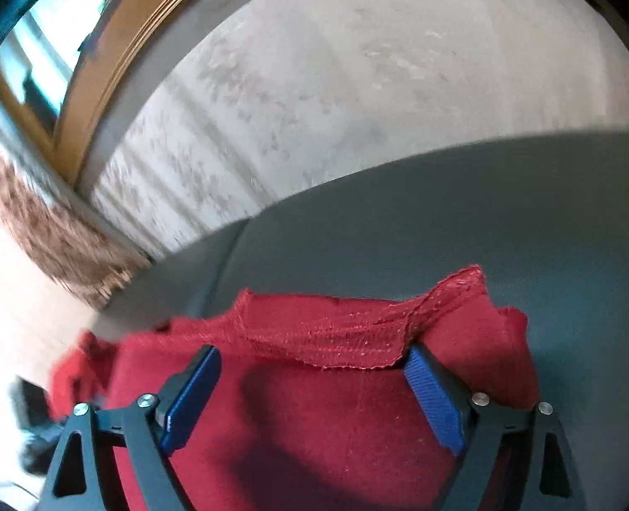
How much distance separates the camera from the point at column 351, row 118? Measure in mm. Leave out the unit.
271
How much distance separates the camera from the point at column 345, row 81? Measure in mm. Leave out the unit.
237
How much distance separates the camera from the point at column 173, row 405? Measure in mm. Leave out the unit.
67
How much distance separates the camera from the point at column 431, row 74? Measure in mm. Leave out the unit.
205
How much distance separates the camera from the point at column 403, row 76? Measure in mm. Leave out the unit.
217
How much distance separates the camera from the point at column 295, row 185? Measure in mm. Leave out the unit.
363
